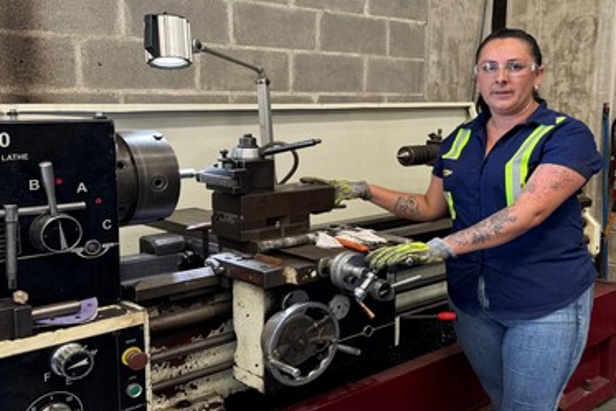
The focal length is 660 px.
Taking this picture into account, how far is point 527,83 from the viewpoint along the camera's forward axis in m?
1.38

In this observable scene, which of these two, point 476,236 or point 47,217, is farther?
point 476,236

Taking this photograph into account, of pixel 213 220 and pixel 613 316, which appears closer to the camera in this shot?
pixel 213 220

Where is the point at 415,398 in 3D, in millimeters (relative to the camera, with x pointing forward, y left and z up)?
(1517, -246, -439)

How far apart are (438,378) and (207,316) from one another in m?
0.63

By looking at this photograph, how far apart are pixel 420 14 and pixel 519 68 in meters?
1.24

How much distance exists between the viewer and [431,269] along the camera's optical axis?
1657 mm

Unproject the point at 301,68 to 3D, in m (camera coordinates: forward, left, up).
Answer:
(2.22, 0.02, 0.46)

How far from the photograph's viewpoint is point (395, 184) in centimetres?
242

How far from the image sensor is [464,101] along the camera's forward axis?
107 inches

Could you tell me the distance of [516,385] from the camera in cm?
141

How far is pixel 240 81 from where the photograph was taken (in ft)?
6.90

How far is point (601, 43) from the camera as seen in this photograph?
2582mm

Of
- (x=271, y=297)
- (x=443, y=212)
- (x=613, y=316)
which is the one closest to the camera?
(x=271, y=297)

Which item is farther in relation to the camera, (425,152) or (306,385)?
(425,152)

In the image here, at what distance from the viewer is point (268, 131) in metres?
1.46

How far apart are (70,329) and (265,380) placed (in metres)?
0.40

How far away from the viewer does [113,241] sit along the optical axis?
988 mm

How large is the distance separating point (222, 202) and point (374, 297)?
1.19ft

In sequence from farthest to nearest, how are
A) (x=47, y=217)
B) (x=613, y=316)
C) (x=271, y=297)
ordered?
(x=613, y=316) → (x=271, y=297) → (x=47, y=217)

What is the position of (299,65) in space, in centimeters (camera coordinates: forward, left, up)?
(221, 3, 47)

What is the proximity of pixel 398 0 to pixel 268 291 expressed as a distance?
1598 millimetres

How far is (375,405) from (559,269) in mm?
483
